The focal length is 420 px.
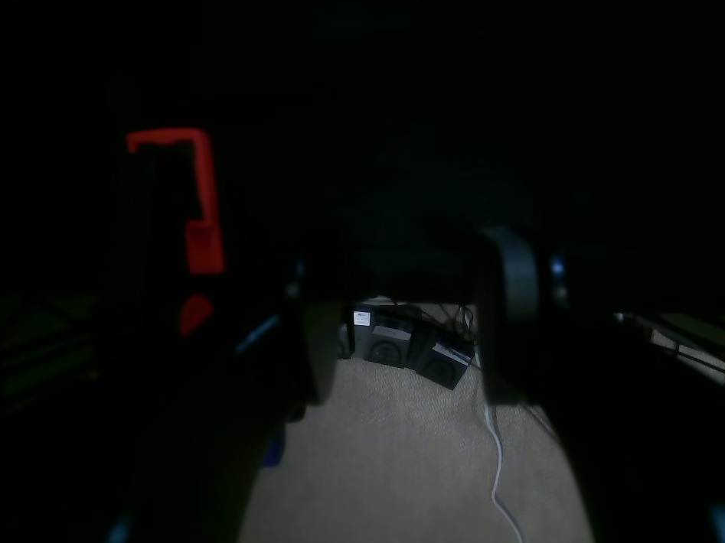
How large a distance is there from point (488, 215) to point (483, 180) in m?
0.01

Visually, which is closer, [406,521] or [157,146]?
[157,146]

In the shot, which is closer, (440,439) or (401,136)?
(401,136)

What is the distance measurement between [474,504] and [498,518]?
4.8cm

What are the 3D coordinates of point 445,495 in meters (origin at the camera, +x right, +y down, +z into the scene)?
(0.138, 0.374, 0.676)

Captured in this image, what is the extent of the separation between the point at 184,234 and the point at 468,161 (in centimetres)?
11.0

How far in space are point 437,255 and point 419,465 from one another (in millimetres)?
614

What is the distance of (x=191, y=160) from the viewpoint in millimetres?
168

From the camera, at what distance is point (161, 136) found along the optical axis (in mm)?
166

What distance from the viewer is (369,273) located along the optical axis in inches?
6.58

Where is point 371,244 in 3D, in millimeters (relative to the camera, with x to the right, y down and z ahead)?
(4, -11, 166)

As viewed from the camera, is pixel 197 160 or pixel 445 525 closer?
pixel 197 160

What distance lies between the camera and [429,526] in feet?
2.26

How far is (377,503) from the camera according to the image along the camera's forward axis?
0.70 m

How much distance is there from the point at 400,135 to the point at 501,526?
73.0 cm

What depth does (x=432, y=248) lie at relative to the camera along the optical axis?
16.2 centimetres

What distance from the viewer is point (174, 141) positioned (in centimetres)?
16.7

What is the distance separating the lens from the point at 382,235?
0.540 feet

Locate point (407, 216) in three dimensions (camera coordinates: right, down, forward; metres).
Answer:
(0.018, -0.021, 0.162)

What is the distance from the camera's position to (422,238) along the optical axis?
162 millimetres

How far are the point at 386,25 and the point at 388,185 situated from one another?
0.191 ft
